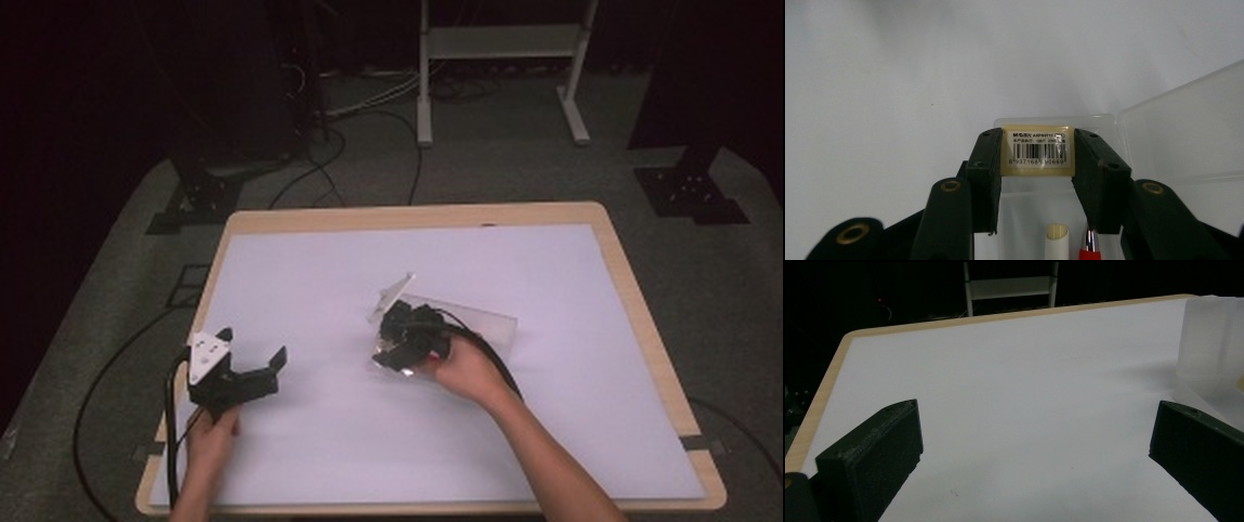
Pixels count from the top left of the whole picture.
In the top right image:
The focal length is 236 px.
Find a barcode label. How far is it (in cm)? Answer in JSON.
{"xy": [1037, 158], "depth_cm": 8.6}
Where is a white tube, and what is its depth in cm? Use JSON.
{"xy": [1058, 237], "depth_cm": 12.6}
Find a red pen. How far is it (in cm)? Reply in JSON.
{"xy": [1091, 247], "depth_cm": 12.8}
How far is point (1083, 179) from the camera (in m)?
0.081
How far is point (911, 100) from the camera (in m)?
0.159
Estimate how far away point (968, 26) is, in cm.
17.8
